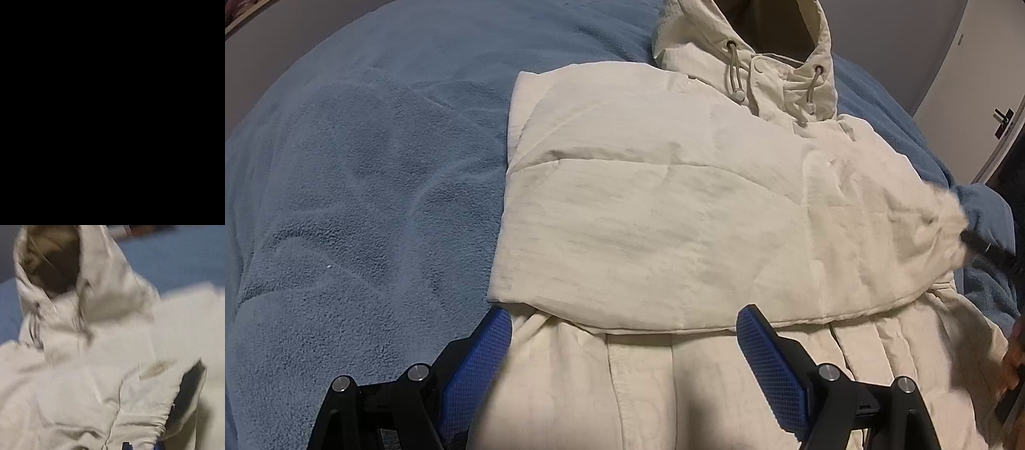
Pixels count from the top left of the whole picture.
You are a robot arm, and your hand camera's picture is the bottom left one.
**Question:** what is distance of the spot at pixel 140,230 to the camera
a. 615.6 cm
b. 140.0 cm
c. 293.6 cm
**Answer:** b.

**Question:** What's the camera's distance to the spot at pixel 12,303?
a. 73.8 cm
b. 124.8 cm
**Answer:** a.

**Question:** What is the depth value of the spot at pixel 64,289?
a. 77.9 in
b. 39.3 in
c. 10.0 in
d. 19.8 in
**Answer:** d.

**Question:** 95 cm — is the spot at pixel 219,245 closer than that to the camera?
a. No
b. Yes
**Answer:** b.

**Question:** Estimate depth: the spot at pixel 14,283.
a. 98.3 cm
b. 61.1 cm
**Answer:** a.

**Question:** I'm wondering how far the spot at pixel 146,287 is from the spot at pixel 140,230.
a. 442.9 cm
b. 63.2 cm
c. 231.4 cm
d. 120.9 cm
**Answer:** d.

